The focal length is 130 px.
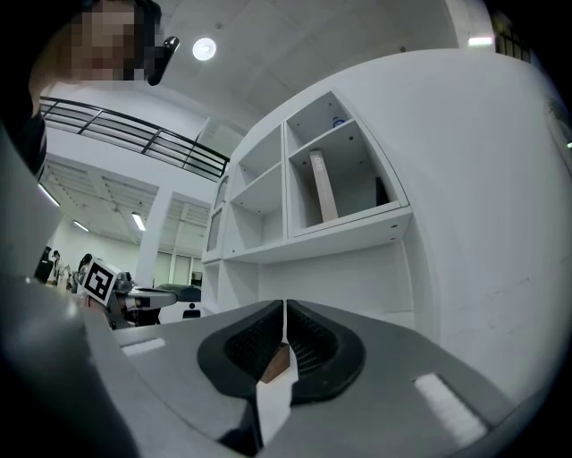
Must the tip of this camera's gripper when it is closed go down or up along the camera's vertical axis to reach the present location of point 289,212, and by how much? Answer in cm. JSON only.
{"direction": "up", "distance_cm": 10.5}

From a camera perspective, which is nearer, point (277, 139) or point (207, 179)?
point (277, 139)

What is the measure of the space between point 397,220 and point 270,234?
664 millimetres

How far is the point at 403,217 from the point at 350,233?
11.5 cm

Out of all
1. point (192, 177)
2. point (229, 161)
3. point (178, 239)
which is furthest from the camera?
point (178, 239)

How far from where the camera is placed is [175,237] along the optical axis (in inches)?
150.80

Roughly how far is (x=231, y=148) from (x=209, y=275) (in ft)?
13.67

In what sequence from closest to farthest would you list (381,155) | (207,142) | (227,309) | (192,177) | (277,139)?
(381,155), (227,309), (277,139), (192,177), (207,142)

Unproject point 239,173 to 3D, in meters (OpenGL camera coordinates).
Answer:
(-0.304, 0.377, -0.839)

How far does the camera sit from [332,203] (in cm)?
33.3

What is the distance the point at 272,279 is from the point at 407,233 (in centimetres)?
62.5

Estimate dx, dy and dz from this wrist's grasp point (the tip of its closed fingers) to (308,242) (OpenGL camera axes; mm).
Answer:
(69, 20, -248)

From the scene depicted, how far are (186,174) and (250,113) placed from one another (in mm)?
2633

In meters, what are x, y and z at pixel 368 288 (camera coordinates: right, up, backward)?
(0.289, -0.202, -0.406)

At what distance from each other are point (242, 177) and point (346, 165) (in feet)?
2.13

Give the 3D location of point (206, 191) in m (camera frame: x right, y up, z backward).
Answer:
(-1.357, 0.659, -2.072)

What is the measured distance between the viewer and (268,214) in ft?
2.83

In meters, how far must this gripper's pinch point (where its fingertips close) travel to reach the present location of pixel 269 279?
0.65

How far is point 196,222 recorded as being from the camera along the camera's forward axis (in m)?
2.99

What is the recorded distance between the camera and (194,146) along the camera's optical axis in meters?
2.32

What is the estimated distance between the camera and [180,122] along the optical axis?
7.591 ft

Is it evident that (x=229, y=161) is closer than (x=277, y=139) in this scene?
No

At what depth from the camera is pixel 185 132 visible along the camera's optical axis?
242.8cm

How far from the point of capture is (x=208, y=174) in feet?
8.41

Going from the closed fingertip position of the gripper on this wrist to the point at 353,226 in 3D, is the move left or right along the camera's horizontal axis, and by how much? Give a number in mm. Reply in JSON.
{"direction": "right", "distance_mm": 147}

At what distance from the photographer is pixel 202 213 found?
2644 mm
